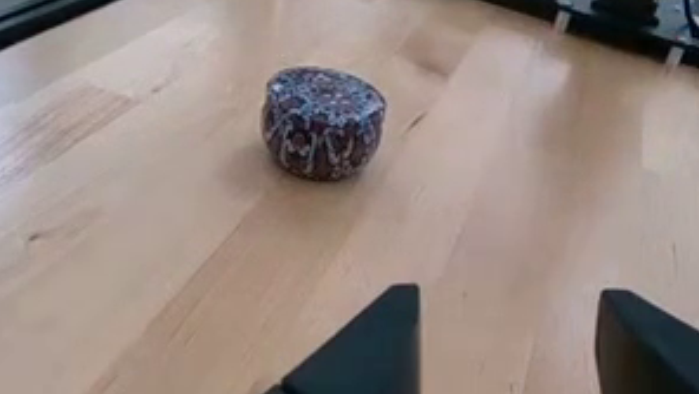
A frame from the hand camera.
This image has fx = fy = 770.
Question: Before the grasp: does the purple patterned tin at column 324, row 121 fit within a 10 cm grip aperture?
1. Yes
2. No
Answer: 1

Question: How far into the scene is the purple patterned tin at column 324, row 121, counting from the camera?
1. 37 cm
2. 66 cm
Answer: 1

